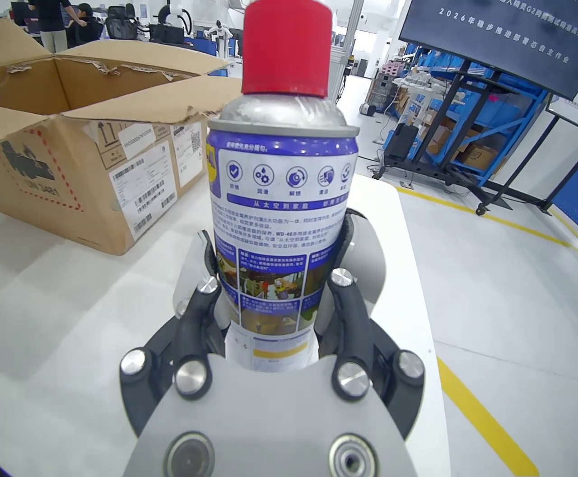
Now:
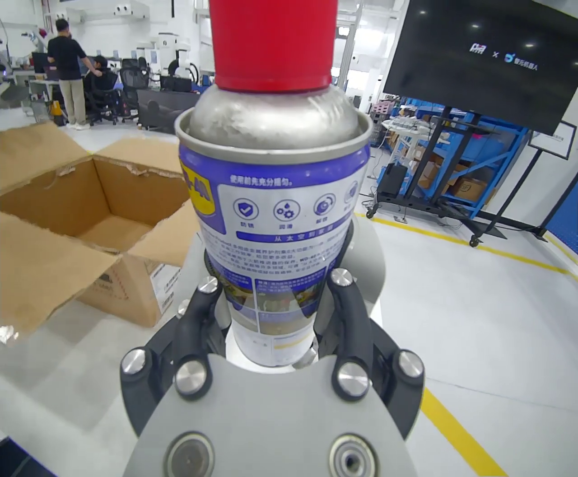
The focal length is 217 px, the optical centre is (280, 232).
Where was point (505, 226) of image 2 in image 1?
[510, 197]
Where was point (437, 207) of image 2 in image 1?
[446, 172]
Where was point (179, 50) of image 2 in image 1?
out of view
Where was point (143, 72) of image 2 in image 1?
[131, 20]
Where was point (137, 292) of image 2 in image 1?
[90, 194]
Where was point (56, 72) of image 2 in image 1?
[38, 23]
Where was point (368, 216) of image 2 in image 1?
[374, 178]
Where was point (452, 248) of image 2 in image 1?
[458, 215]
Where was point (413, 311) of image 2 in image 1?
[418, 275]
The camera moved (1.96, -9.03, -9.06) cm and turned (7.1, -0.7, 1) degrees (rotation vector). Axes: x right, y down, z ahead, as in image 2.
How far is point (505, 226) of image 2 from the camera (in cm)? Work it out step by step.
Match in image 1: (510, 197)
Lens distortion: too large to triangulate
Depth ≈ 234.1 cm
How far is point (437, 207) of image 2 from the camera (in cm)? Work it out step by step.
Match in image 1: (446, 172)
Lens distortion: too large to triangulate
Depth ≈ 209.3 cm
